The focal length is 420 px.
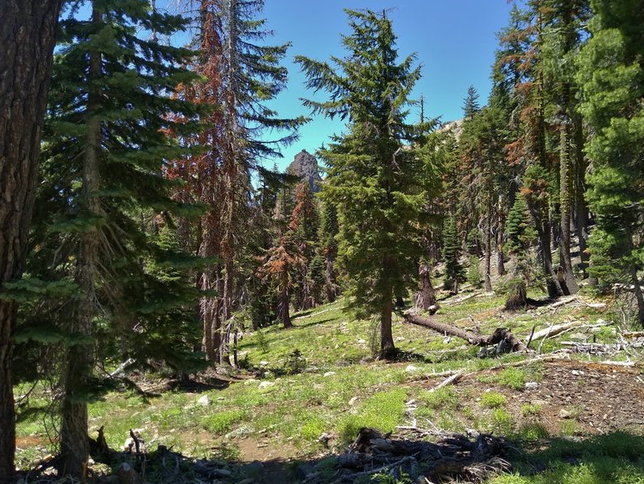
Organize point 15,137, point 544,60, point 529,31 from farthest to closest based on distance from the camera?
point 529,31 > point 544,60 > point 15,137

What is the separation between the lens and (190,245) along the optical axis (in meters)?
14.5

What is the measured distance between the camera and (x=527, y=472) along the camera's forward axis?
15.4ft

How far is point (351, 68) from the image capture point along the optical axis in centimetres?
1430

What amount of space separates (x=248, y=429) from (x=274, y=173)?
940cm

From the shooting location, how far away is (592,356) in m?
9.17

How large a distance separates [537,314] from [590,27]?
1180 cm

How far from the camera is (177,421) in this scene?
9.38 m

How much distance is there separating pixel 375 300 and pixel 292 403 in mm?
5442

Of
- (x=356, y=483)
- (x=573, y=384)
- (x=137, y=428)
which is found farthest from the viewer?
(x=137, y=428)

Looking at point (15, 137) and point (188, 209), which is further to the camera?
point (188, 209)

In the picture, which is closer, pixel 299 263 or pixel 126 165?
pixel 126 165

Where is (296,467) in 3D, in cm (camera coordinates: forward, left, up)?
(596, 36, -317)

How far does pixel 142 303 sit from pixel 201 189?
9.53 meters

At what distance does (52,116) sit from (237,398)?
318 inches

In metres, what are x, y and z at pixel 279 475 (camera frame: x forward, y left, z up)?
(5.96, 0.60, -3.30)

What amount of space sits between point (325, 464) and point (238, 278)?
10966 millimetres

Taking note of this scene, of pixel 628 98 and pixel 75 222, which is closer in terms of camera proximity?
pixel 75 222

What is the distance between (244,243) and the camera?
586 inches

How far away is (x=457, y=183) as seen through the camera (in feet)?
137

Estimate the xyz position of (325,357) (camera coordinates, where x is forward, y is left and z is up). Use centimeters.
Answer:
(1903, -14, -520)

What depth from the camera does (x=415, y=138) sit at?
46.7ft

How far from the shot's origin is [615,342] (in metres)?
9.71
